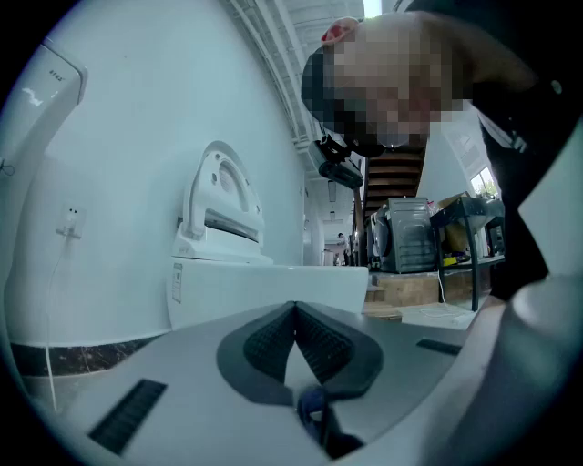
(1) Quick one: depth of point (387,238) (feet)?
Solution: 4.4 feet.
(2) Quick one: depth of point (394,314) (feet)?
Solution: 2.1 feet.
(3) Quick one: depth of point (403,220) (feet)?
Solution: 4.0 feet.
(4) Quick one: depth of point (274,240) (feet)?
Solution: 4.5 feet.
(5) Quick one: depth of point (268,150) (feet)?
Solution: 4.2 feet.
(6) Quick one: depth of point (182,242) (feet)?
Solution: 1.0 feet.
(7) Along the viewing direction, how far away is point (251,279) (feet)?
Solution: 0.8 feet.
